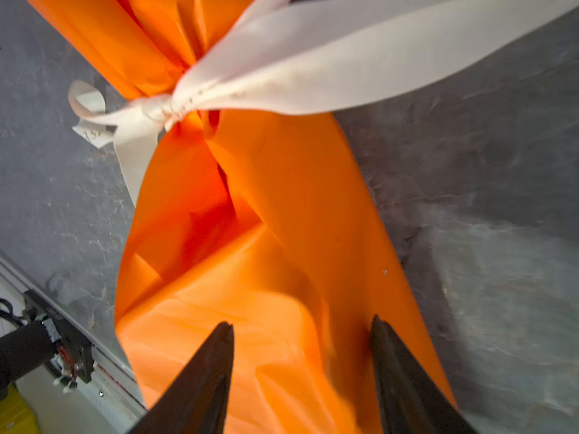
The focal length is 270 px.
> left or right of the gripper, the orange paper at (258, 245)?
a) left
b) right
a
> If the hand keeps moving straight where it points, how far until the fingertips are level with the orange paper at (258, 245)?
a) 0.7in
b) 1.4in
a
